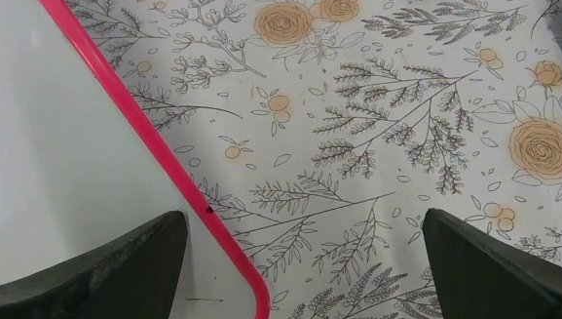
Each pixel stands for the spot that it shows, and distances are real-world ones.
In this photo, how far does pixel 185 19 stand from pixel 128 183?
208mm

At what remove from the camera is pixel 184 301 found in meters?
0.145

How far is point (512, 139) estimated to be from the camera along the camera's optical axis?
23.7 cm

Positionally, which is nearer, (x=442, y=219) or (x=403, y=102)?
(x=442, y=219)

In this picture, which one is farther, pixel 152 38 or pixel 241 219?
pixel 152 38

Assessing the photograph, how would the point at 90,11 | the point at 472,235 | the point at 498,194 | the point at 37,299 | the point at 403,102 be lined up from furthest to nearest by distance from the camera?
the point at 90,11, the point at 403,102, the point at 498,194, the point at 472,235, the point at 37,299

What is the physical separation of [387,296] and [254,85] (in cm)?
14.8

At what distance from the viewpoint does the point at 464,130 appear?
243mm

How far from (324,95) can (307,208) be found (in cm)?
7.5

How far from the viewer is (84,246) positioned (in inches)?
5.37

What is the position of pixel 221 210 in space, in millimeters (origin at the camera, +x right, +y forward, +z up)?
(-32, 232, -28)

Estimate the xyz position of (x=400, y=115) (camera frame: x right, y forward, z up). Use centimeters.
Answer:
(7.2, 25.1, 2.6)

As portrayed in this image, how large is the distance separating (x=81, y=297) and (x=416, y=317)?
16.3 cm

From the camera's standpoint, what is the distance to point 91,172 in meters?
0.116

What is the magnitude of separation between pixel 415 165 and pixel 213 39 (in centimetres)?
15.7

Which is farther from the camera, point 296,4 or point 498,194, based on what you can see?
point 296,4

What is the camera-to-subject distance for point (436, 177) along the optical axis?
0.757 feet

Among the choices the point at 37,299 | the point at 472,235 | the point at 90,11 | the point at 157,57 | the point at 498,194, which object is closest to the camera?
the point at 37,299

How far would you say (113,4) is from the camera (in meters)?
0.310

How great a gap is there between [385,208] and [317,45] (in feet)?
0.394

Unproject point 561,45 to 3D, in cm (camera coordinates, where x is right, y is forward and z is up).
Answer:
(18.4, 26.5, 7.5)

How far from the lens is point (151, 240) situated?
11.9cm

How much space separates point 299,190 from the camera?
23.4 centimetres
